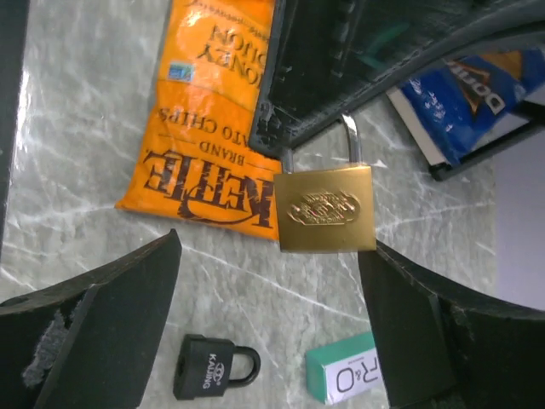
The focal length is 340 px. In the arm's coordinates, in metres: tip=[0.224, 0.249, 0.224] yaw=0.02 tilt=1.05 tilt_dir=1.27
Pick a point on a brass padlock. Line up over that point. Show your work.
Brass padlock: pixel (324, 206)
Where the gripper would land: (266, 244)
Error right in the picture ≈ 0.006 m
Error up in the picture ≈ 0.015 m
Picture right, in the arm's axes = (cos(yaw), sin(yaw)) = (cos(0.02), sin(0.02)) = (1.000, 0.020)
Picture up, in the arm's axes = (-sin(yaw), cos(yaw)) = (-0.020, 1.000)
Move = error right * picture right + error up * picture up = 0.006 * (1.000, 0.020) + 0.015 * (-0.020, 1.000) = (0.006, 0.015) m
New position = tip + move = (0.224, 0.249) + (0.006, 0.015) = (0.230, 0.264) m
Length of the move = sqrt(0.006^2 + 0.015^2) = 0.016 m
Lined up already (within 0.02 m)? 0.016 < 0.02, so yes
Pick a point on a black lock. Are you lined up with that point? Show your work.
Black lock: pixel (205, 360)
Where the gripper would land: (266, 244)
Error right in the picture ≈ 0.028 m, after correcting for the viewing angle (in raw pixels, the point is left of the landing spot)
Error up in the picture ≈ -0.116 m
Picture right, in the arm's axes = (cos(yaw), sin(yaw)) = (cos(0.02), sin(0.02)) = (1.000, 0.020)
Picture up, in the arm's axes = (-sin(yaw), cos(yaw)) = (-0.020, 1.000)
Move = error right * picture right + error up * picture up = 0.028 * (1.000, 0.020) + (-0.116) * (-0.020, 1.000) = (0.030, -0.115) m
New position = tip + move = (0.224, 0.249) + (0.030, -0.115) = (0.254, 0.134) m
Length of the move = sqrt(0.030^2 + (-0.115)^2) = 0.119 m
Lined up (within 0.02 m)? 0.119 >= 0.02, so no
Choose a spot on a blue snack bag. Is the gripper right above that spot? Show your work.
Blue snack bag: pixel (458, 100)
Where the gripper would land: (266, 244)
Error right in the picture ≈ 0.342 m
Error up in the picture ≈ 0.181 m
Picture right, in the arm's axes = (cos(yaw), sin(yaw)) = (cos(0.02), sin(0.02)) = (1.000, 0.020)
Picture up, in the arm's axes = (-sin(yaw), cos(yaw)) = (-0.020, 1.000)
Move = error right * picture right + error up * picture up = 0.342 * (1.000, 0.020) + 0.181 * (-0.020, 1.000) = (0.338, 0.188) m
New position = tip + move = (0.224, 0.249) + (0.338, 0.188) = (0.562, 0.437) m
Length of the move = sqrt(0.338^2 + 0.188^2) = 0.387 m
Lined up (within 0.02 m)? 0.387 >= 0.02, so no
